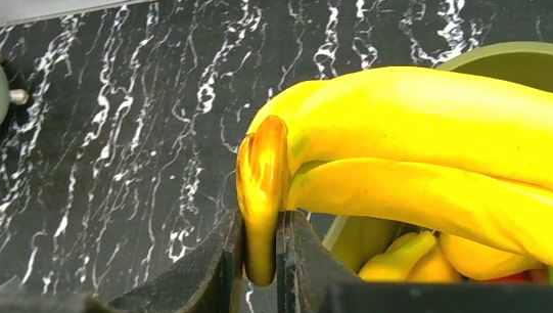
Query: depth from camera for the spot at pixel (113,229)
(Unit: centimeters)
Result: 54.4 centimeters
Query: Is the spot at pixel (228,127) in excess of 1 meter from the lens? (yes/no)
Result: no
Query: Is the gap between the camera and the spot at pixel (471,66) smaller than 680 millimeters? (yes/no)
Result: yes
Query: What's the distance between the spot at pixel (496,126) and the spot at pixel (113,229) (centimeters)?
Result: 48.4 centimeters
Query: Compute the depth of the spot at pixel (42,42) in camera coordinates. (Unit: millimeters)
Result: 748 millimeters
